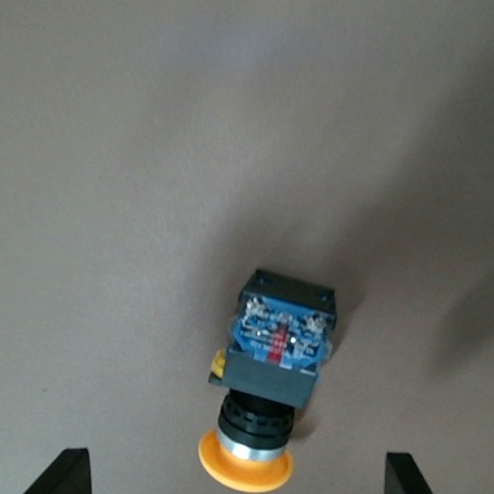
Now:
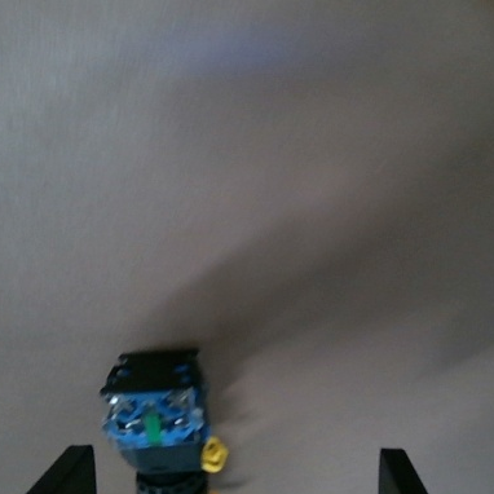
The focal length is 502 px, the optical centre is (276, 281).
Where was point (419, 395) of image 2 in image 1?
out of view
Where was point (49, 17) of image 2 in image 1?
[372, 319]
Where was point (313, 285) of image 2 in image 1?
out of view
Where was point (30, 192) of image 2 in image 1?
[377, 444]
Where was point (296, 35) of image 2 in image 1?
out of view
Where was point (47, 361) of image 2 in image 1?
out of view
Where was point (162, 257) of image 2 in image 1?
out of view
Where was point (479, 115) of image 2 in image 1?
out of view
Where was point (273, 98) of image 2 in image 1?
out of view
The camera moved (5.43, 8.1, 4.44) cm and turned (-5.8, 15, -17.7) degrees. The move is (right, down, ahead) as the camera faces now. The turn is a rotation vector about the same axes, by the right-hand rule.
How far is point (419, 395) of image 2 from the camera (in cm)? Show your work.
In image 1: out of view, so can't triangulate
Estimated depth ≈ 21.1 cm
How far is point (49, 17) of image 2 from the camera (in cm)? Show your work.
In image 1: (372, 319)
Lens distortion: small
Corrected for the turn = (372, 319) rotated by (5.8, -15, 17.7) degrees = (233, 275)
Disparity in y = 275 − 17 = 258 px
Pixels from centre = 275 − 281 = -6 px
Depth = (focal length × move down − pixels from centre × move ahead) / disparity = (502 × 8.1 − (-6) × 4.44) / 258 = (4066.2 − (-26.64)) / 258 = 4092.84 / 258 = 15.9 cm
